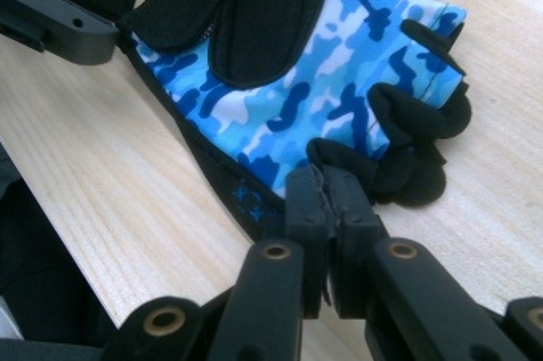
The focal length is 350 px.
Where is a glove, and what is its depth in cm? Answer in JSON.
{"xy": [320, 82], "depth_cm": 11.4}
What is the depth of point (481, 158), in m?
0.117
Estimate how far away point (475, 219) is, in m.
0.110
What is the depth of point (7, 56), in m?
0.174
